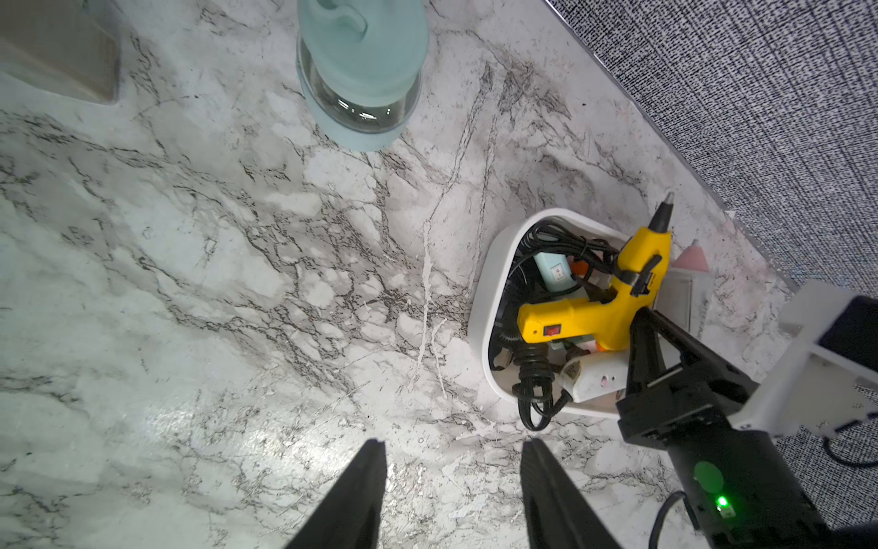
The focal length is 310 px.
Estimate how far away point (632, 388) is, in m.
0.225
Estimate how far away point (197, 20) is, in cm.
21.5
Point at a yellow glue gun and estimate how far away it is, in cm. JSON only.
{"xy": [562, 319], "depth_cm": 24.9}
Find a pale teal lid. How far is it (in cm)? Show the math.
Position in the image: (364, 39)
Edges: (310, 53), (426, 53)
Apparent size = 426 − 310 = 116 px
Physical size ≈ 6.0 cm
Depth = focal length × physical size ÷ apparent size = 310 × 6.0 ÷ 116 = 16.0 cm
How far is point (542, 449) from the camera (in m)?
0.086
